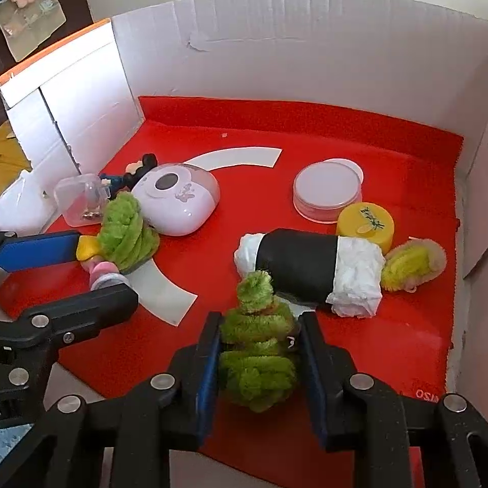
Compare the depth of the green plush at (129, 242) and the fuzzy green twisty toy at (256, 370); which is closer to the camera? The fuzzy green twisty toy.
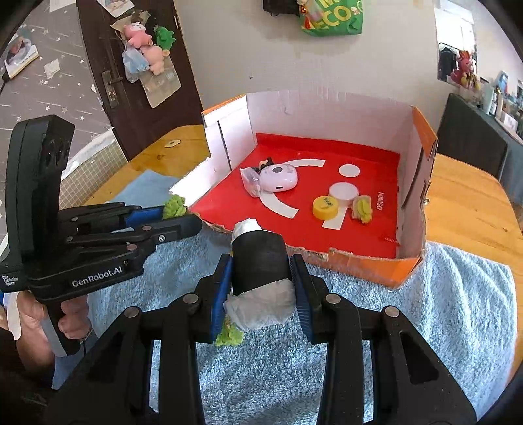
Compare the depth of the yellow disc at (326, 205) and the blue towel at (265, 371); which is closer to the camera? The blue towel.
